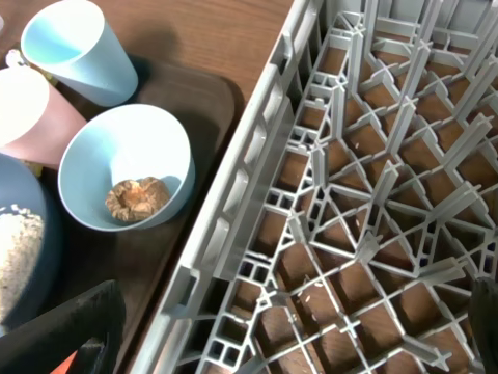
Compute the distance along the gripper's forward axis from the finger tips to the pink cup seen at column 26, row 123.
about 8.1 inches
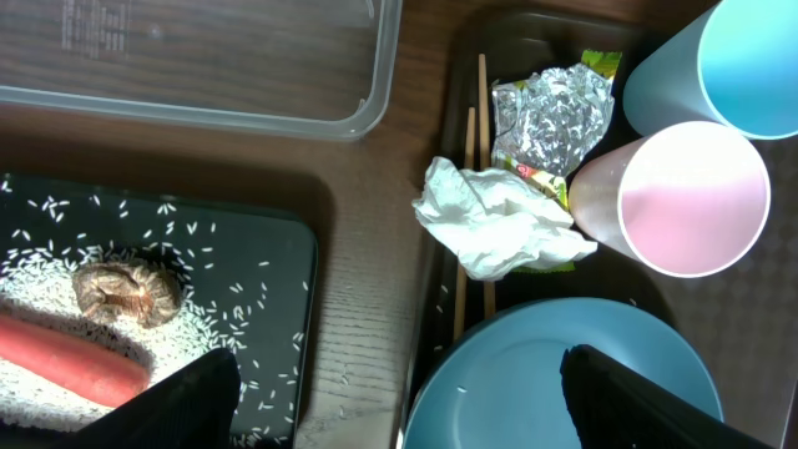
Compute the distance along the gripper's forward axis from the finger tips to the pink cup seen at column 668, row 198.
about 6.1 inches
